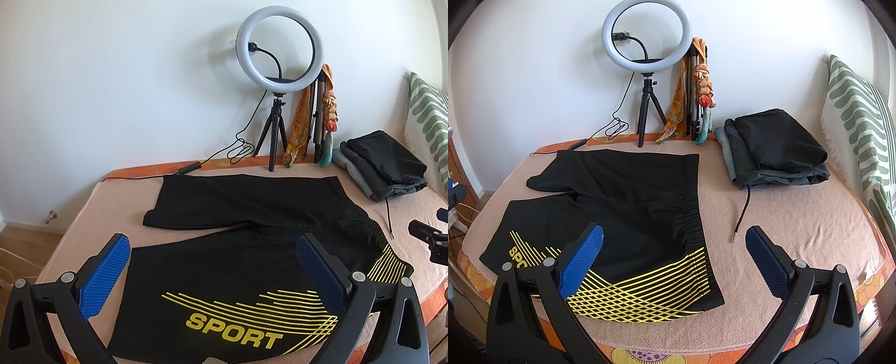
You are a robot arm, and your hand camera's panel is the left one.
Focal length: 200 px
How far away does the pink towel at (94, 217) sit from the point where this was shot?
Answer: 419 mm
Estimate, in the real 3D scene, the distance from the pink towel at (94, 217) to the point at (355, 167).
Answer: 738 mm
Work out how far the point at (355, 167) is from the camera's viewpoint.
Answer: 507 mm
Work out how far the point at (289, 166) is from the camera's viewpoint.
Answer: 600 mm
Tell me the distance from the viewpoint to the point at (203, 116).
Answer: 603 mm
